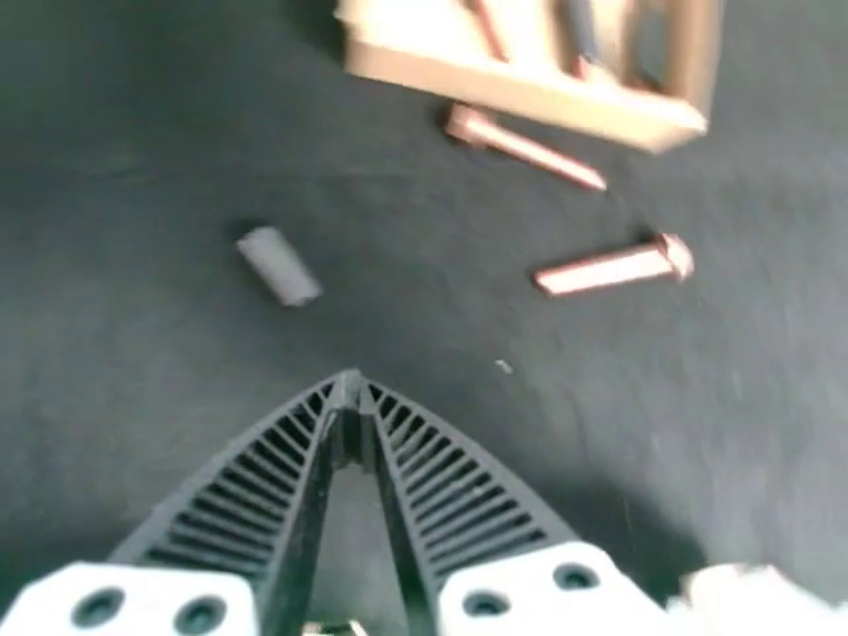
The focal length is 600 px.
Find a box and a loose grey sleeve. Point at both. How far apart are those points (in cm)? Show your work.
Box: at (530, 105), depth ≈ 28.5 cm
Loose grey sleeve: at (277, 264), depth ≈ 26.8 cm
Offset in the image plane ≈ 13.9 cm
Depth offset = 28.5 - 26.8 = 1.7 cm
Straight-line distance = sqrt(offset in the image plane^2 + depth offset^2) = sqrt(13.9^2 + 1.7^2) = 14.0 cm
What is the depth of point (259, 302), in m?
0.273
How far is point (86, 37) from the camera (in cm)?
26.7
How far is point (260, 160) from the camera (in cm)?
27.3
